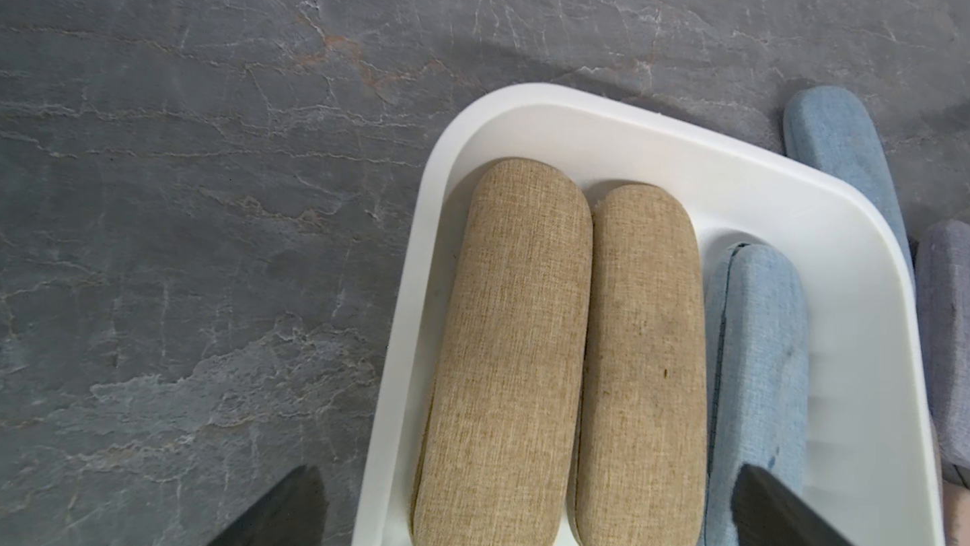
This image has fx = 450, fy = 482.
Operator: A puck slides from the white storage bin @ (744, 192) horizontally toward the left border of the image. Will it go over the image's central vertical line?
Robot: yes
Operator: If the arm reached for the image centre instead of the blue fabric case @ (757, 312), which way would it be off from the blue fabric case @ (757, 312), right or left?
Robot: left
